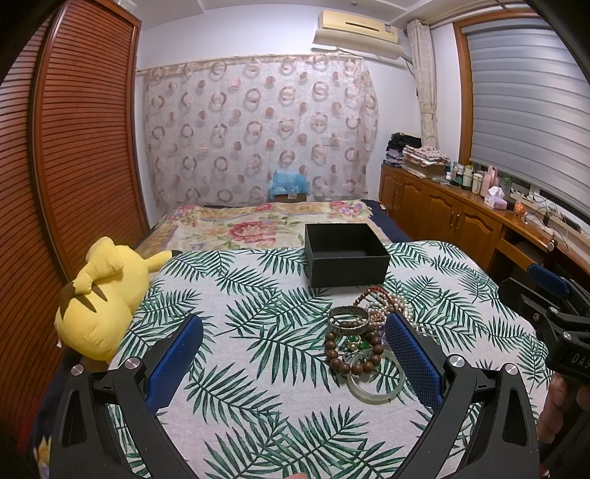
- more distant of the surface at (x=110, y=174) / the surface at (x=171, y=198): The surface at (x=171, y=198).
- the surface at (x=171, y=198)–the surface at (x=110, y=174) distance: 1.285m.
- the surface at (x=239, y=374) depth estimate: 0.225m.
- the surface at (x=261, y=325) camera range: 0.292m.
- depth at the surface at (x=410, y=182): 1.728m.
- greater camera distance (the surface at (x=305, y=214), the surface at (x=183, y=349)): The surface at (x=305, y=214).
